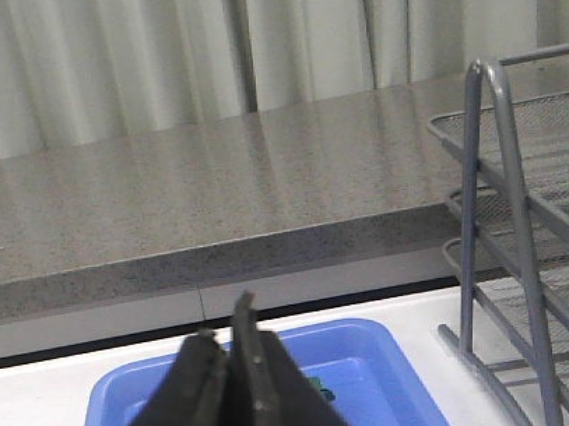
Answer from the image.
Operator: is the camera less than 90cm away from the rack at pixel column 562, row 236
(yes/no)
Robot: Yes
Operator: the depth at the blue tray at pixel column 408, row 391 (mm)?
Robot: 528mm
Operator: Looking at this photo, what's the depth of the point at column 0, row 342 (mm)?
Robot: 702mm
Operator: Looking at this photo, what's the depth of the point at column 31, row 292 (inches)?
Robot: 26.8in
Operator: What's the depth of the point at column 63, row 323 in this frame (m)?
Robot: 0.703m
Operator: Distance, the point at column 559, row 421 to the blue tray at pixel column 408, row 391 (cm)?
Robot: 12.3cm
